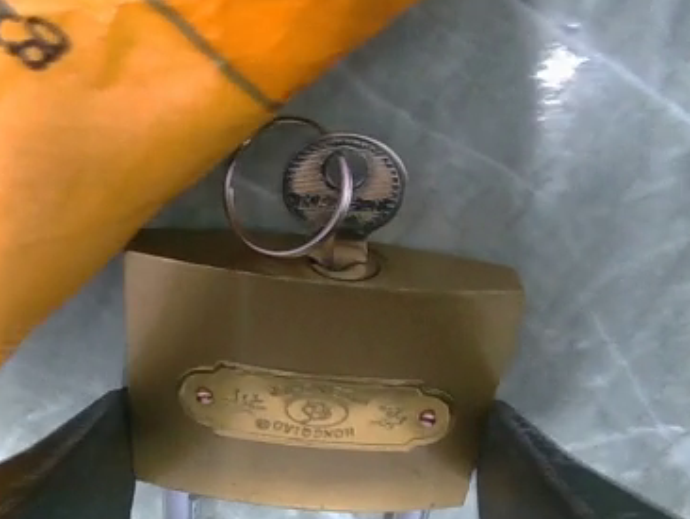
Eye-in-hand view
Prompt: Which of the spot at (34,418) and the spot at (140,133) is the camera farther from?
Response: The spot at (34,418).

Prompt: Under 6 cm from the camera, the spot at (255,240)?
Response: No.

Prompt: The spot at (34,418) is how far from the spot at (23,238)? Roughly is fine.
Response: 6 cm.

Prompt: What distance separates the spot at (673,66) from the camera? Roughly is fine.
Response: 12 cm.

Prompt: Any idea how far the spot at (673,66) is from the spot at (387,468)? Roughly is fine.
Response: 8 cm.

